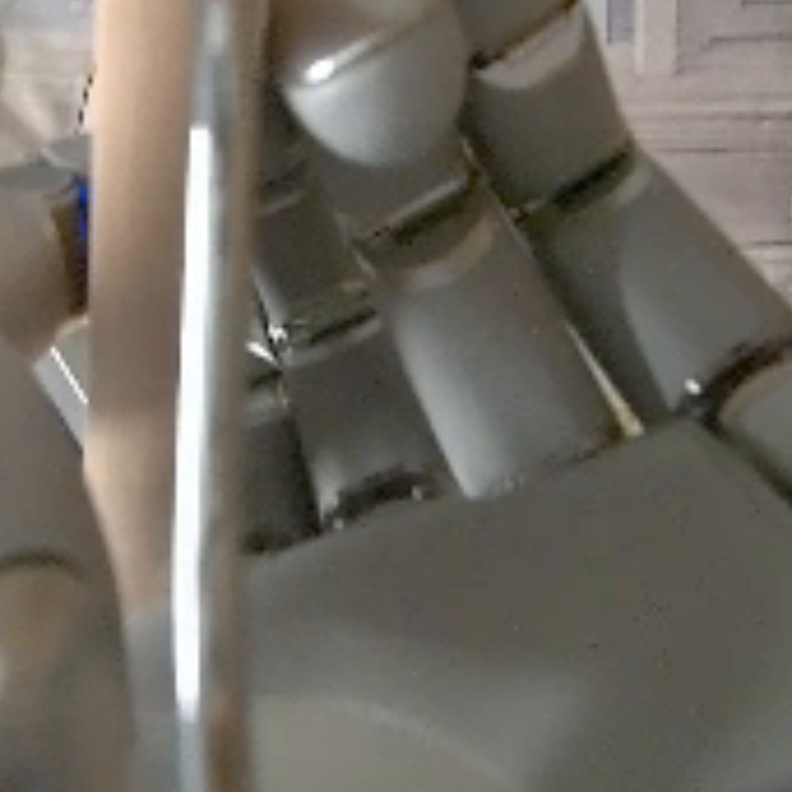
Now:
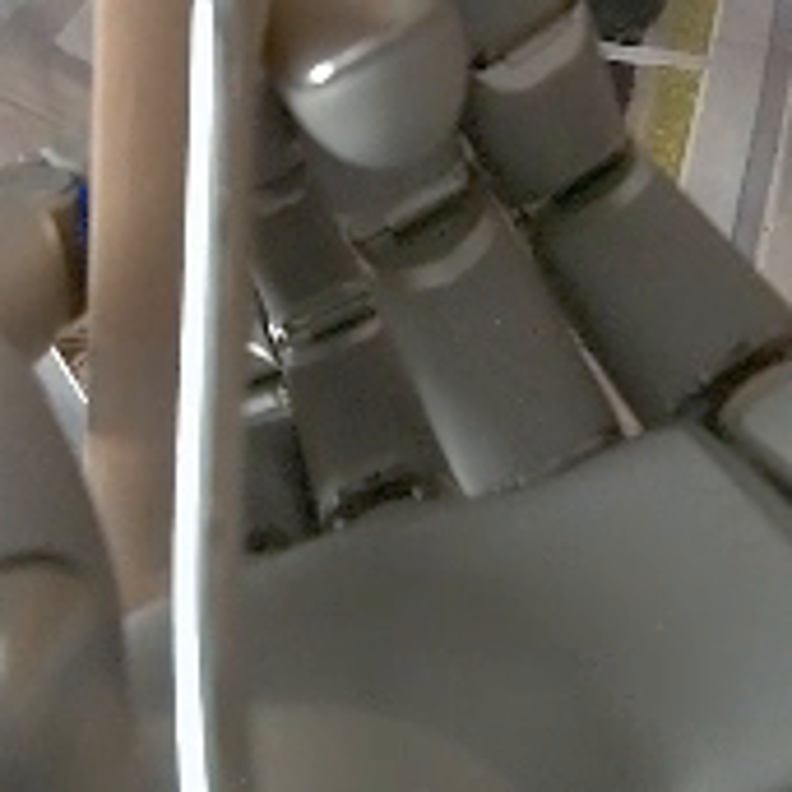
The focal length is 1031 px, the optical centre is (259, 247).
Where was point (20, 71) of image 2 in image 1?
out of view
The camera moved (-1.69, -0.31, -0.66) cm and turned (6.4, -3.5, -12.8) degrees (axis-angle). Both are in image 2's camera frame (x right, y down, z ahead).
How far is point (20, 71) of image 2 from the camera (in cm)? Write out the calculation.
In image 1: out of view, so can't triangulate
Estimated depth ≈ 59.0 cm
